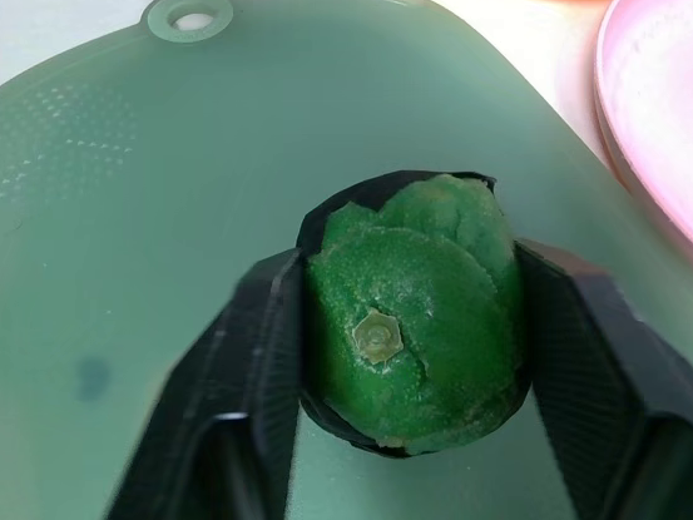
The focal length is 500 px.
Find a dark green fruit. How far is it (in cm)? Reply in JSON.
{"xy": [412, 311], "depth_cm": 8.2}
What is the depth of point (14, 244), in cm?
15.5
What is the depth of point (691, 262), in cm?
15.9
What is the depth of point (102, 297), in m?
0.147
